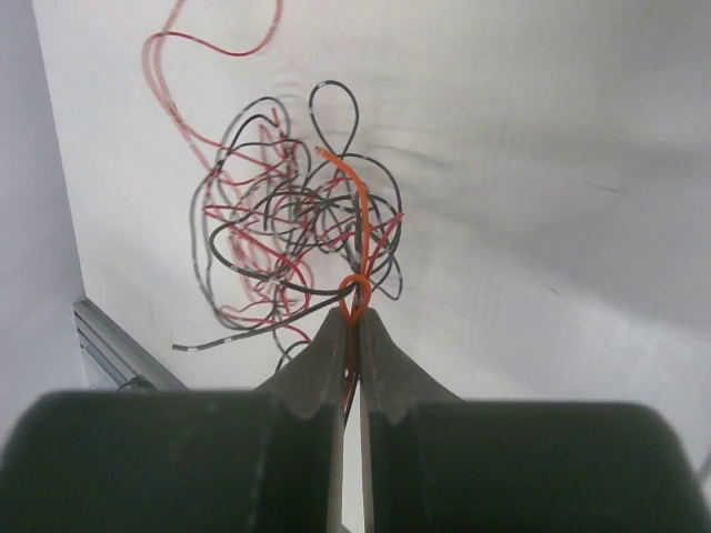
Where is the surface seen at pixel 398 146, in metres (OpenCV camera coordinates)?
(0.019, -0.059, 0.204)

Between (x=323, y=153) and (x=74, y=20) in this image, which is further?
(x=74, y=20)

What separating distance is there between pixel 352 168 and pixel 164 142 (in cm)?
20.4

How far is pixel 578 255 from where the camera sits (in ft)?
0.53

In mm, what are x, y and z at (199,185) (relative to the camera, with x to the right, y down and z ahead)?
(-120, -66, 329)

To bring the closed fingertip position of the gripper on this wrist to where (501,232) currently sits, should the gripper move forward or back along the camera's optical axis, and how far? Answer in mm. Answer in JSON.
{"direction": "forward", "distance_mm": 31}

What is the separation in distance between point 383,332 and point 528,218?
0.09 metres

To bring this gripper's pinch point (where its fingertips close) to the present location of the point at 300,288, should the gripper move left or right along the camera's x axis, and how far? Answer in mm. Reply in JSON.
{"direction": "left", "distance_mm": 32}

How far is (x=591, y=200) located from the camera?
156 millimetres

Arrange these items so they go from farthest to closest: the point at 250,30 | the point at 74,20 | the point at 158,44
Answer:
1. the point at 74,20
2. the point at 158,44
3. the point at 250,30

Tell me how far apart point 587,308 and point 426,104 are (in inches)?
4.23

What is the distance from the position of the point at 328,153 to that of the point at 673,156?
141 mm

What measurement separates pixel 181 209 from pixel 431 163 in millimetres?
241

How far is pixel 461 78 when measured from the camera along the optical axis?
0.18 m

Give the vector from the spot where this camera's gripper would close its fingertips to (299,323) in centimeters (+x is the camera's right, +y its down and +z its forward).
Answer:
(-3.7, 1.7, 13.9)

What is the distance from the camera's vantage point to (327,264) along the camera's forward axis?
25.5 centimetres

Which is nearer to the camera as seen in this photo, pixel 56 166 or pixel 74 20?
pixel 74 20

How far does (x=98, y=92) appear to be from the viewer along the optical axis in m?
0.41

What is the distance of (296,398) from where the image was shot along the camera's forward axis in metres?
0.07

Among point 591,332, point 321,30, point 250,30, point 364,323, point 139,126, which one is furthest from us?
point 139,126

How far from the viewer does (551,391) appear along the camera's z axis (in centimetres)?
18.3

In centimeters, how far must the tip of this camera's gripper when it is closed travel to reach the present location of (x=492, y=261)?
7.4

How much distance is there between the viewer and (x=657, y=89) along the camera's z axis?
13.6 centimetres

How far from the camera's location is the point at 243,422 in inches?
1.30

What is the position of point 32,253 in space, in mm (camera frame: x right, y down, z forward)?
(-446, -26, 590)

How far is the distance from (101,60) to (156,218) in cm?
15.1

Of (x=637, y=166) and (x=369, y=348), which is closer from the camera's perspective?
(x=369, y=348)
